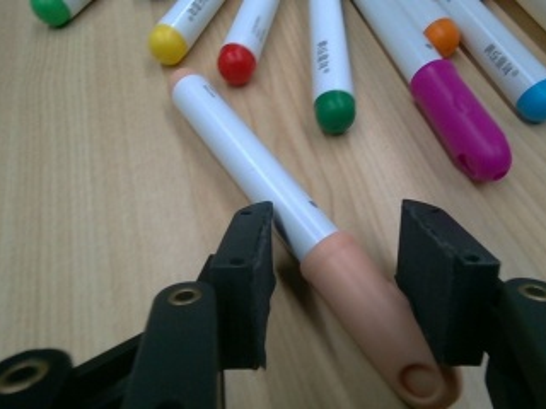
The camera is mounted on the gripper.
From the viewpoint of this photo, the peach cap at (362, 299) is 93 millimeters away.
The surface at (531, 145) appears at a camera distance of 124 millimeters.
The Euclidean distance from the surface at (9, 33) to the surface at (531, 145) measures 229 millimeters.
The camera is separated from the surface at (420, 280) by 76 millimeters.
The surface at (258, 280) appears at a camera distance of 70 millimeters.
